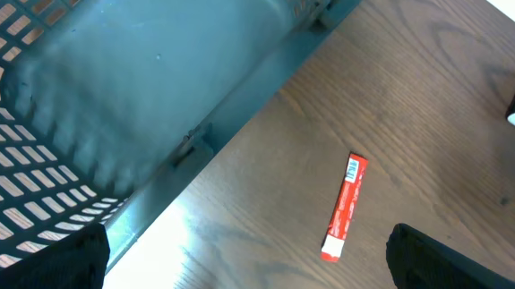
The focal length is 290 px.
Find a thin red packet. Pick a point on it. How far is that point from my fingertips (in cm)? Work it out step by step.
Where the fingertips would meet: pixel (243, 239), depth ≈ 9.5 cm
Thin red packet: pixel (347, 201), depth ≈ 42.9 cm
Ahead = object depth − fingertip depth = 42.9 − 9.5 = 33.4 cm
Right of the fingertips ≈ 14.9 cm
Down from the fingertips ≈ 6.3 cm
Distance = √(ahead² + right² + down²) = √(33.4² + 14.9² + 6.3²) = 37.1 cm
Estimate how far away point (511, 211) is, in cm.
45.5
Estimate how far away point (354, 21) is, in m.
0.457
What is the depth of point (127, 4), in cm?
41.7
